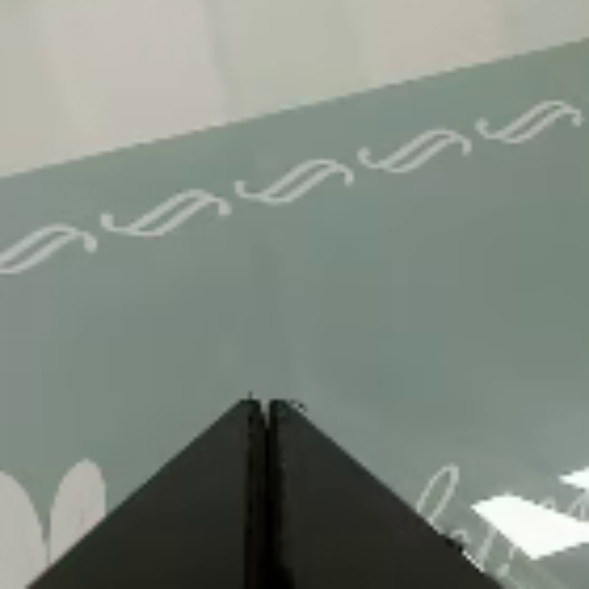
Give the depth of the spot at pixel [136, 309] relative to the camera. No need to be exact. ~26cm
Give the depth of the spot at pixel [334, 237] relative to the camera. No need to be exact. ~27cm
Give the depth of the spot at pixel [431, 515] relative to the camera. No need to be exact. ~30cm
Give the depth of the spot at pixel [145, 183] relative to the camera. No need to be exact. ~25cm
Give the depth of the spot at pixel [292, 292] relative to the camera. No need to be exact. ~27cm
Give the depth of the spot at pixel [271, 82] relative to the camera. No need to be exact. ~26cm
